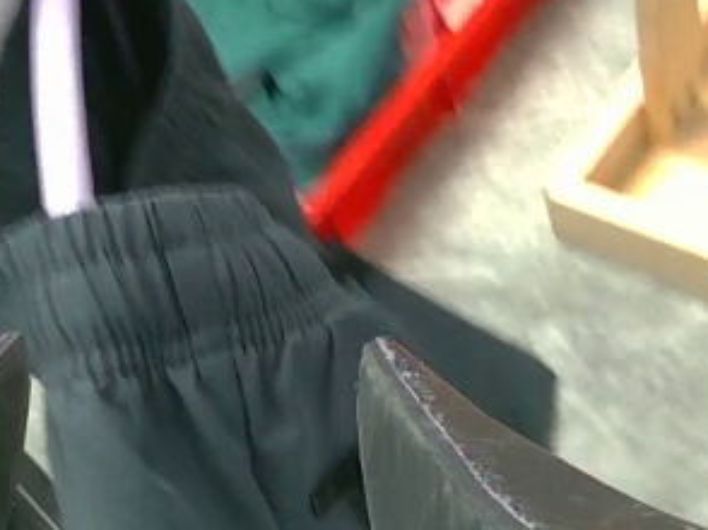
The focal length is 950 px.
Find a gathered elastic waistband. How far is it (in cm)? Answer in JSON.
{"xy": [136, 285], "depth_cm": 20.1}
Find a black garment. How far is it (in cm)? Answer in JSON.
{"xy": [193, 338], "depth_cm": 20.4}
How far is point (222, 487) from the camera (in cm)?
20.7
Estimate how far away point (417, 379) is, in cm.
11.9
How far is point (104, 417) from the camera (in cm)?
19.9
